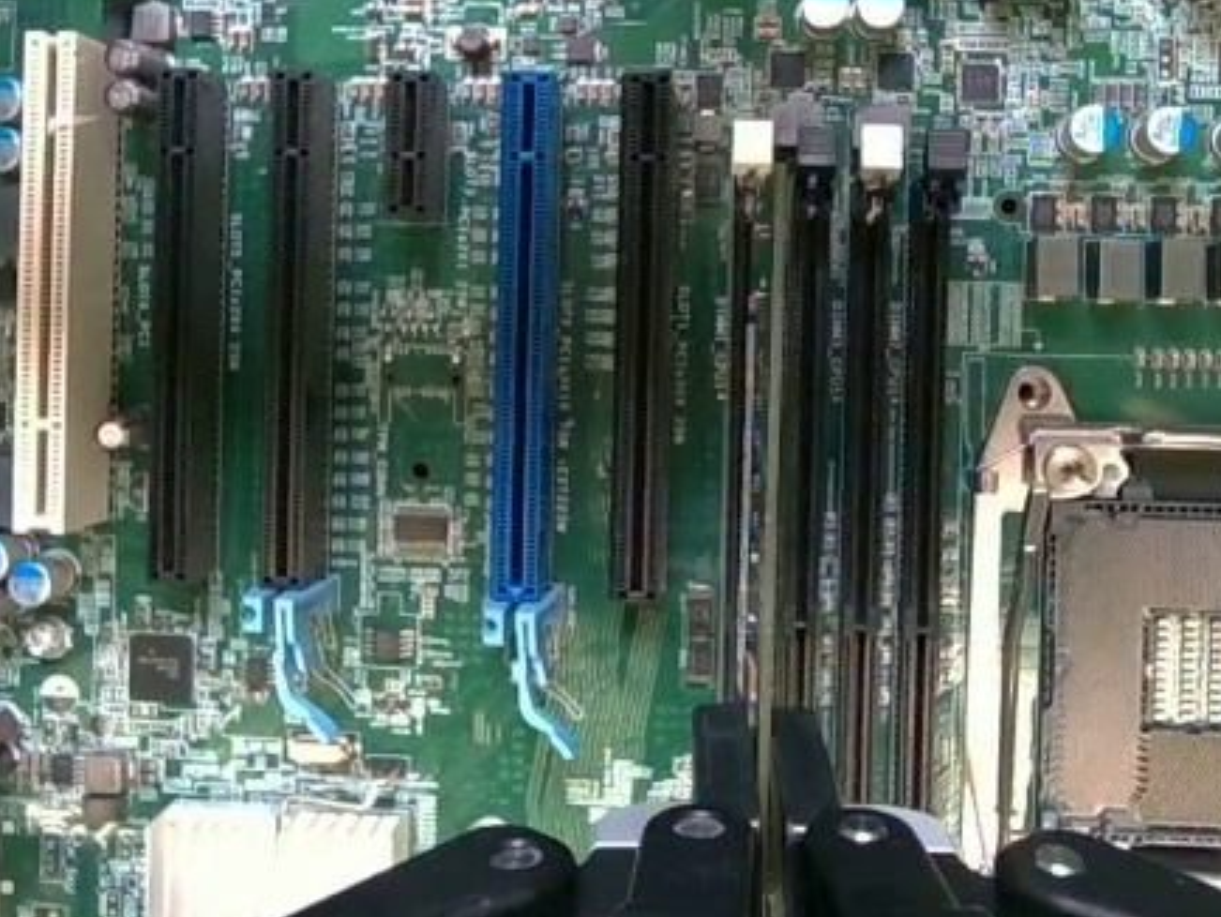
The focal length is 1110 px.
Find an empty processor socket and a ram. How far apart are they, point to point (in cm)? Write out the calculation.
Empty processor socket: at (1205, 648), depth ≈ 19.0 cm
Ram: at (761, 479), depth ≈ 19.4 cm
Gap in the image plane ≈ 8.2 cm
Depth gap = 19.4 - 19.0 = 0.4 cm
Distance = √(gap in the image plane² + depth gap²) = √(8.2² + 0.4²) = 8.2 cm
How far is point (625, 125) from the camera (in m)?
0.189
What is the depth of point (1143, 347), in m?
0.192
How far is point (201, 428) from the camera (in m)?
0.196
